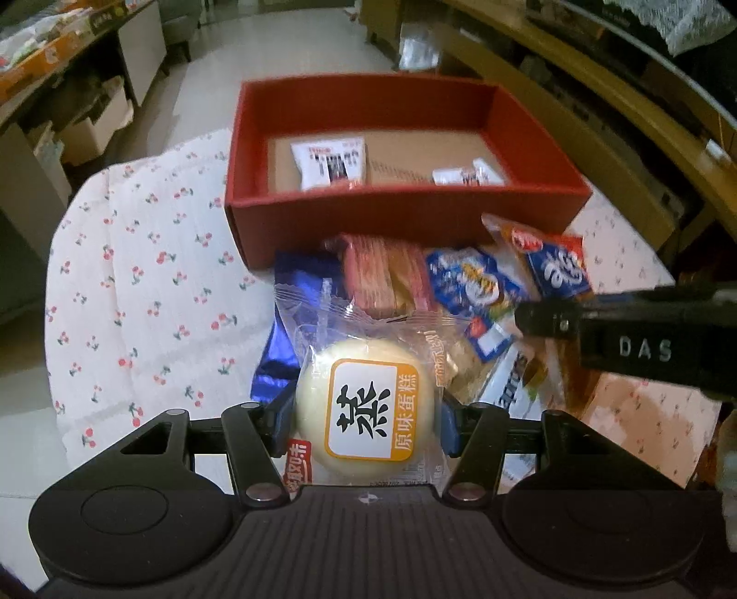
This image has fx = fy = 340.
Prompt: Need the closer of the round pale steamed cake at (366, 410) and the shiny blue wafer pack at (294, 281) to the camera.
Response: The round pale steamed cake.

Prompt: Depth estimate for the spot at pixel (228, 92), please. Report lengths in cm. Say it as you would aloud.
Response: Ninety-three centimetres.

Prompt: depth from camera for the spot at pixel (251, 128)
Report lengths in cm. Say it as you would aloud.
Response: Twenty-seven centimetres.

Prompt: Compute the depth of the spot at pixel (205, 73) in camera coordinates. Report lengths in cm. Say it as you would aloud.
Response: One hundred three centimetres.

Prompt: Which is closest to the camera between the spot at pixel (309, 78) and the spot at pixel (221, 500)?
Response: The spot at pixel (221, 500).

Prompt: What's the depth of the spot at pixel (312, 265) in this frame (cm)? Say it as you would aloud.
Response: Twenty-three centimetres.

